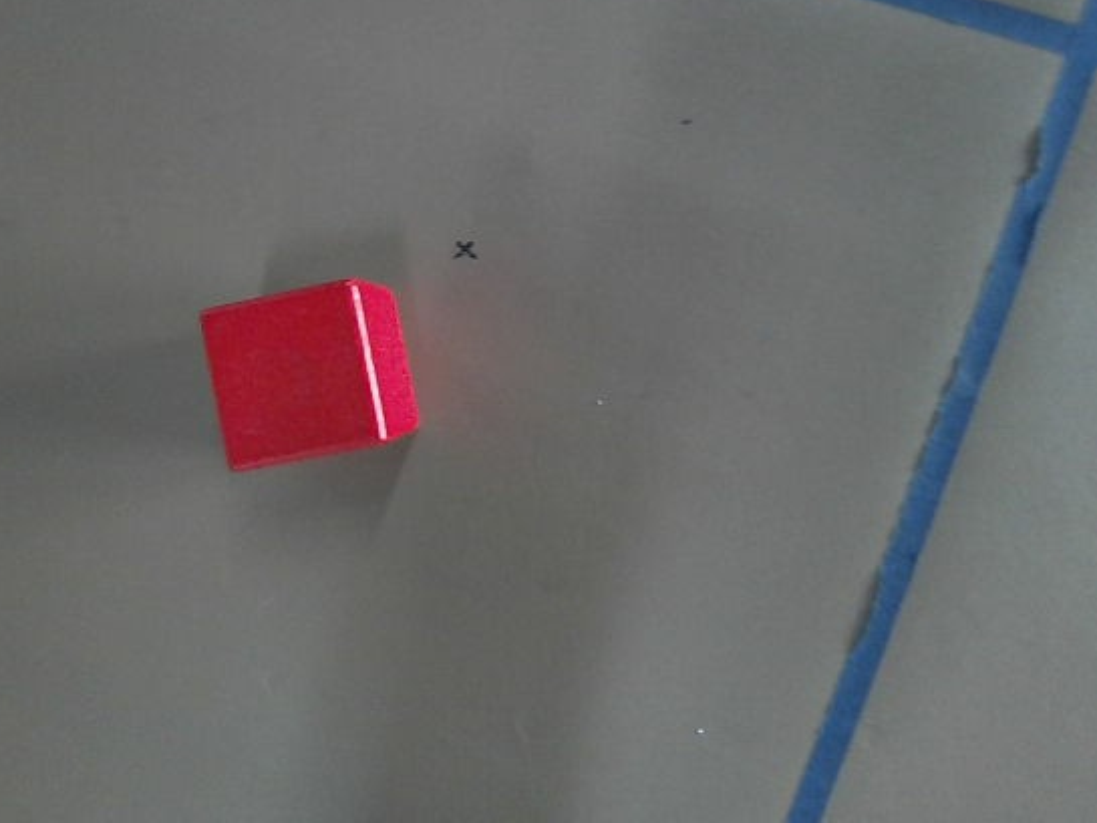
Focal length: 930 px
the block located at [310, 379] grasp width: 0.062 meters
the block located at [310, 379] z distance from camera: 0.270 meters
